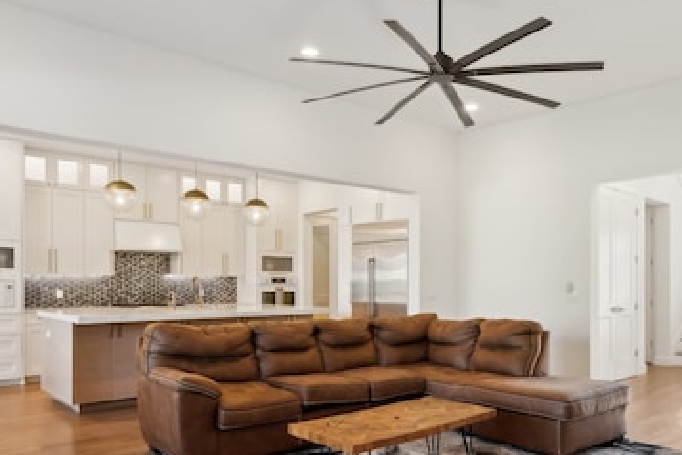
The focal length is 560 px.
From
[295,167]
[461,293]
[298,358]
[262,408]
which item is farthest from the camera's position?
[461,293]

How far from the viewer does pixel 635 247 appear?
22.1 feet

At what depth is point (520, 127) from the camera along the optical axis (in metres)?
6.71

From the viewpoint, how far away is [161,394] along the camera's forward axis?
371 cm

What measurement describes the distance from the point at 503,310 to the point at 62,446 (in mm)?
4792

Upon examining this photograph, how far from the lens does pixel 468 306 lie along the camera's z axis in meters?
7.10

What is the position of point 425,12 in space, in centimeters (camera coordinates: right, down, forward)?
(64, -155, 423)

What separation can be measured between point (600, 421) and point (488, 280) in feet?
10.7

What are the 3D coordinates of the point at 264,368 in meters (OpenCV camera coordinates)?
(-0.59, 1.14, 4.47)

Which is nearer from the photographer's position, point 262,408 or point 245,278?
point 262,408

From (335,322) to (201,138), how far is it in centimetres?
202

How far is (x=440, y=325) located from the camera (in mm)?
5248

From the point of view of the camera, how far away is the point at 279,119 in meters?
5.80

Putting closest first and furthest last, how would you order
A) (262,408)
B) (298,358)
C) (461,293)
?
(262,408)
(298,358)
(461,293)

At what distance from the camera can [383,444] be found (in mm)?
2785

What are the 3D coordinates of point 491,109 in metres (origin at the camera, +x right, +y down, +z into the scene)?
(1.76, -1.32, 6.42)

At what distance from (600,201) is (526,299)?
4.62ft

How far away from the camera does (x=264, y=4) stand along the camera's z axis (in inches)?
169

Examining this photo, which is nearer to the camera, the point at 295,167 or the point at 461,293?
the point at 295,167

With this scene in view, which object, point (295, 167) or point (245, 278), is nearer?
point (295, 167)

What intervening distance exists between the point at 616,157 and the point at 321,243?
205 inches

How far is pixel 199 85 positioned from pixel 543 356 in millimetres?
3859

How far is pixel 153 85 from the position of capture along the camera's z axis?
505 cm
